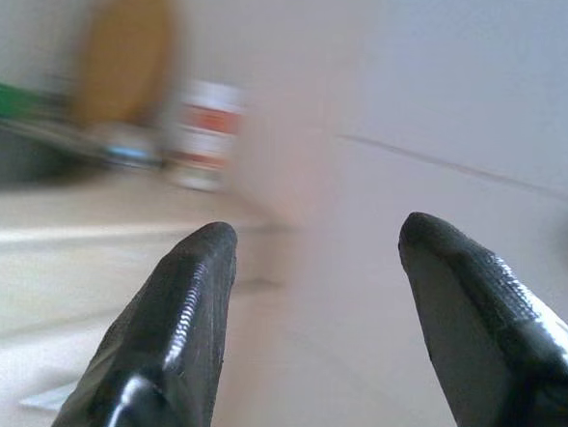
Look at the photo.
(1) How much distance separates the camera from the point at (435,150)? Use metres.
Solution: Estimated at 0.350 metres.
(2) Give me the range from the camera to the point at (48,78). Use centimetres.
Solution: I'd say 82.2 centimetres.
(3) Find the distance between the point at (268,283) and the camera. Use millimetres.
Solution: Depth: 435 millimetres.
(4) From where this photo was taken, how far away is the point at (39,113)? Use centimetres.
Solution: It's 76.8 centimetres away.
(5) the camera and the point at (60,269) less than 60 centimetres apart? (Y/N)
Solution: Y
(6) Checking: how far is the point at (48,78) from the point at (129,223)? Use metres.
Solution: Roughly 0.698 metres in a straight line.
